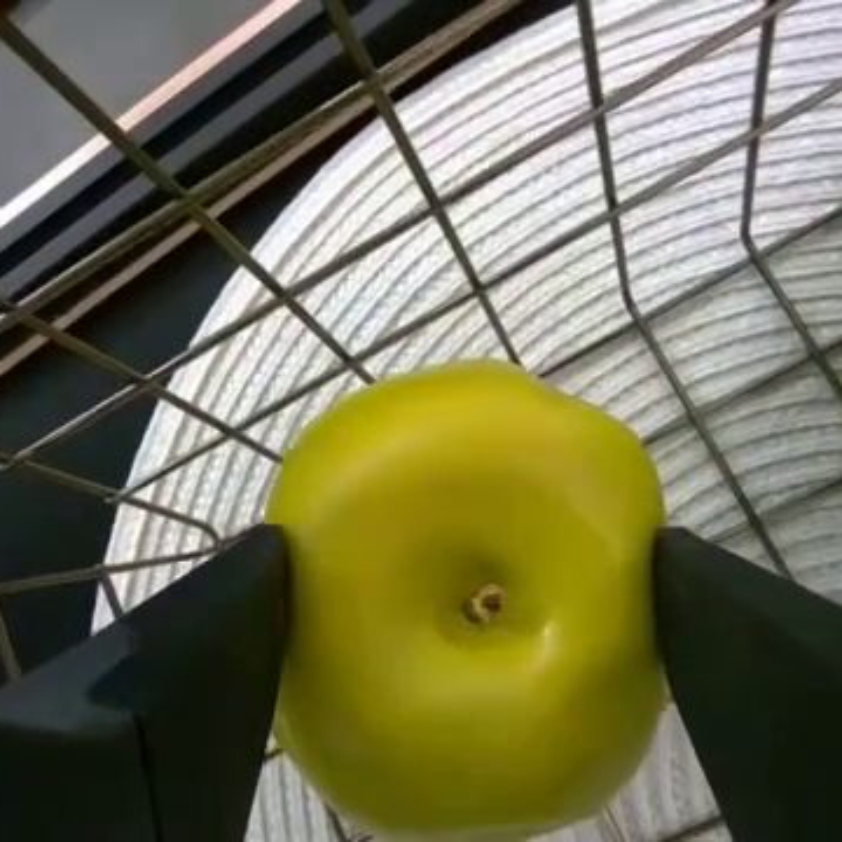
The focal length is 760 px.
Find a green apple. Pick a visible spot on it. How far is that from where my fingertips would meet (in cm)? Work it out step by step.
Where the fingertips would meet: at (472, 560), depth ≈ 11.0 cm
Green apple: at (466, 627), depth ≈ 10.3 cm
Forward = object depth - fingertip depth = 10.3 - 11.0 = -0.7 cm
Right of the fingertips ≈ -0.1 cm
Down from the fingertips ≈ 0.8 cm
Straight-line distance = sqrt(forward^2 + right^2 + down^2) = sqrt((-0.7)^2 + (-0.1)^2 + 0.8^2) = 1.1 cm
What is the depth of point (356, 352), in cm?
18.3
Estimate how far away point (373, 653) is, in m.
0.100
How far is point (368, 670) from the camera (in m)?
0.099
